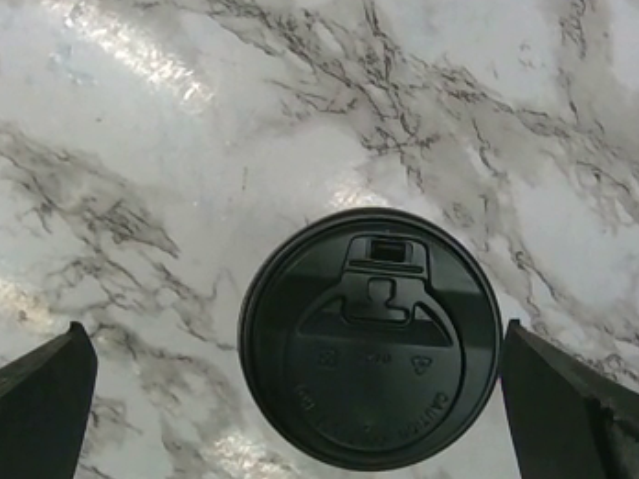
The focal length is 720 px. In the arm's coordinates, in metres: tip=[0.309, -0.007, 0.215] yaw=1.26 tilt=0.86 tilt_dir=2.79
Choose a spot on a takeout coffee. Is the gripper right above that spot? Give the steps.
Takeout coffee: pixel (369, 338)
Spot straight below the gripper: (295, 312)
Error right in the picture ≈ 0.025 m
Error up in the picture ≈ -0.010 m
Picture right, in the arm's axes = (cos(yaw), sin(yaw)) = (cos(1.26), sin(1.26)) = (0.306, 0.952)
Picture up, in the arm's axes = (-sin(yaw), cos(yaw)) = (-0.952, 0.306)
Move = error right × picture right + error up × picture up = 0.025 × (0.306, 0.952) + (-0.010) × (-0.952, 0.306) = (0.017, 0.021) m
Target = tip + move = (0.309, -0.007) + (0.017, 0.021) = (0.326, 0.014) m
Distance to move = √(0.017² + 0.021²) = 0.027 m
Lined up (within 0.02 m)? 0.027 ≥ 0.02, so no
